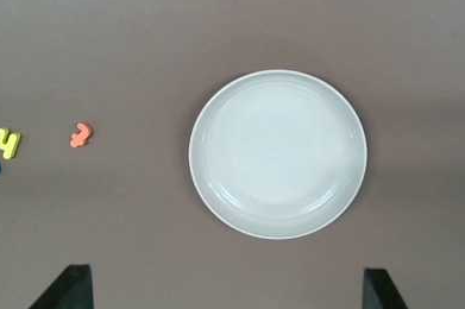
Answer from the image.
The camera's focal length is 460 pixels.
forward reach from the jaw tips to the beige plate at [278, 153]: 14.5 inches
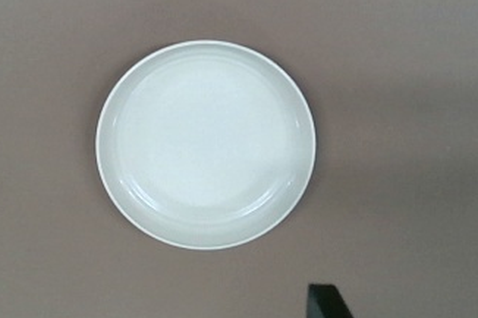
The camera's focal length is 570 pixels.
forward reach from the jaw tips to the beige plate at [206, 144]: 14.5 inches
